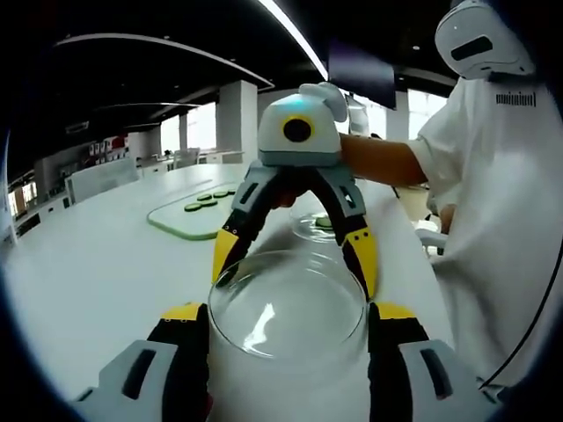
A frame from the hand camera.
Need to know the nearer one: point (x=243, y=78) or point (x=391, y=242). -> point (x=391, y=242)
Quick one: depth of point (x=369, y=269)? No need to be exact. -> 5 inches
At what distance from the camera does point (x=353, y=187) appear? No need to be exact. -> 6 inches
Is point (x=251, y=112) nearer than 300 inches to the camera or not? (Y/N) -> Y
300 inches: is point (x=308, y=63) farther than that from the camera? (Y/N) -> N
How far away from the viewer does point (x=269, y=232) sit? No need to be exact. -> 9 inches
Say how far point (x=269, y=232) is from point (x=391, y=242). No need to be exact. -> 6 inches
